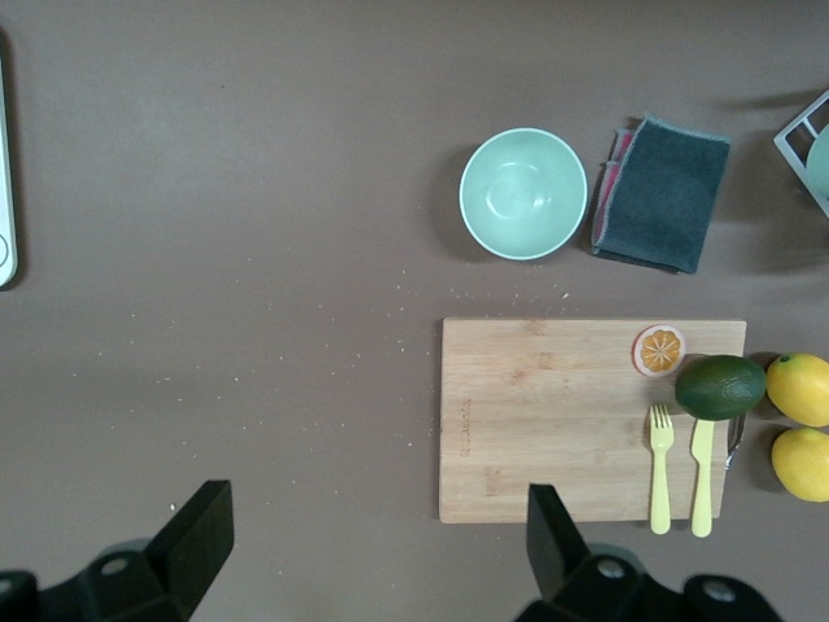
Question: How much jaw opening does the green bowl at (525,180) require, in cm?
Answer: From the image, the width of the green bowl at (525,180) is estimated at 11.8 centimetres.

